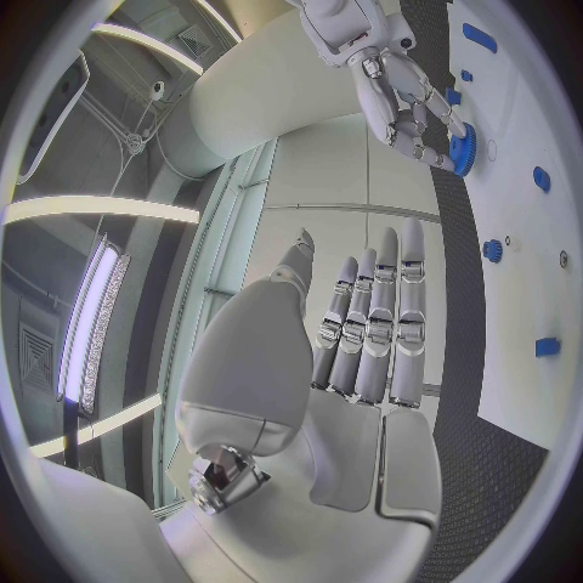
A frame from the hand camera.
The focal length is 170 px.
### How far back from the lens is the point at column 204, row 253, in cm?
174.4 cm

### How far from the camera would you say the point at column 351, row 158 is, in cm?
106.4 cm

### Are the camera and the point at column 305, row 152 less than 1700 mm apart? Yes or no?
yes

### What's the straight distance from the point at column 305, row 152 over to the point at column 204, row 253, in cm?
138.8 cm

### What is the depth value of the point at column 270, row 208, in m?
1.270 m

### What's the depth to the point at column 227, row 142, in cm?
124.4 cm

